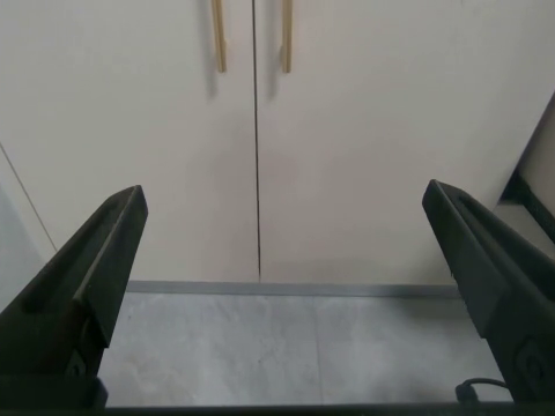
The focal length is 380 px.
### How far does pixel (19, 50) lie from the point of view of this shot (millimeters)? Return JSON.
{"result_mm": 464}

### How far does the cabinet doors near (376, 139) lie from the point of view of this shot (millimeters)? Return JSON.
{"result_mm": 555}

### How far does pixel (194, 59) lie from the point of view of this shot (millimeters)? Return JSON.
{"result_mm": 476}

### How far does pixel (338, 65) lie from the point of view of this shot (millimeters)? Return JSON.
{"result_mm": 485}

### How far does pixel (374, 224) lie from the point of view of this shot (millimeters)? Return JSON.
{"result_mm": 664}

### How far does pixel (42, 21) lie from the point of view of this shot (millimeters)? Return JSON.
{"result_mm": 443}

